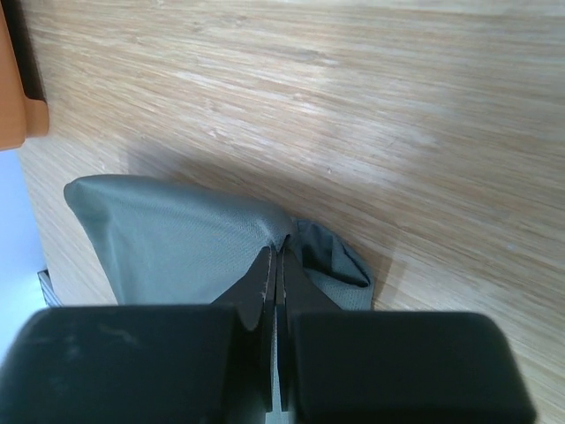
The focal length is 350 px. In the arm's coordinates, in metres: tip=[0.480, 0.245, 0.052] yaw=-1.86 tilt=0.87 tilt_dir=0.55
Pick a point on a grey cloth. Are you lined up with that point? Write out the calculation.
Grey cloth: pixel (168, 234)
Going straight down, the gripper lands at: (313, 235)
Offset right in the image ~ -0.103 m
Offset up in the image ~ -0.023 m
Image right, in the arm's axes = (cos(yaw), sin(yaw)) = (cos(-1.86), sin(-1.86)) = (-0.285, -0.958)
Image up, in the arm's axes = (-sin(yaw), cos(yaw)) = (0.958, -0.285)
Move = offset right * image right + offset up * image up = -0.103 * (-0.285, -0.958) + (-0.023) * (0.958, -0.285) = (0.007, 0.105) m
Target = tip + move = (0.480, 0.245) + (0.007, 0.105) = (0.487, 0.350) m
Distance to move = sqrt(0.007**2 + 0.105**2) = 0.105 m
Lined up (within 0.02 m)? 0.105 >= 0.02, so no
